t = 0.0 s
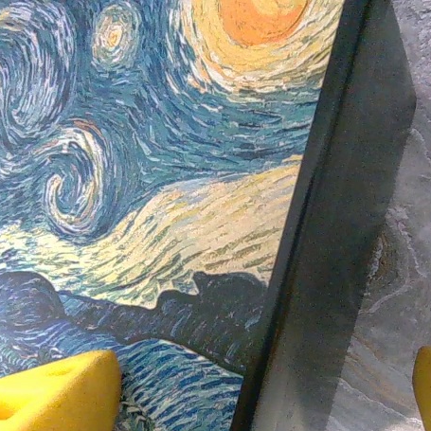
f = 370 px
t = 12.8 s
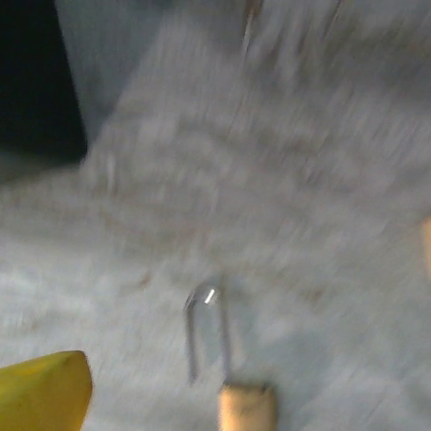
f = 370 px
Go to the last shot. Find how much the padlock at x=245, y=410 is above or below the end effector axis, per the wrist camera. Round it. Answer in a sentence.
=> Go 10 centimeters down.
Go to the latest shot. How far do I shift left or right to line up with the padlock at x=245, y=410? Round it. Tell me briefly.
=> Roughly 1 centimeter left.
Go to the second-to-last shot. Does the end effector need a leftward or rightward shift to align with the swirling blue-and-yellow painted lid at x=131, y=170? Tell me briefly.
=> Going by the photo, left.
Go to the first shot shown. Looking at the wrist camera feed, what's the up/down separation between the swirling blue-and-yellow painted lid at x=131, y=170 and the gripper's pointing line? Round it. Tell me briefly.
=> Just 5 centimeters up.
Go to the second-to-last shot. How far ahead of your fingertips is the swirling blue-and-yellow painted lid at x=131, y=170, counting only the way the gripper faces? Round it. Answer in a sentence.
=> It's 2 centimeters.
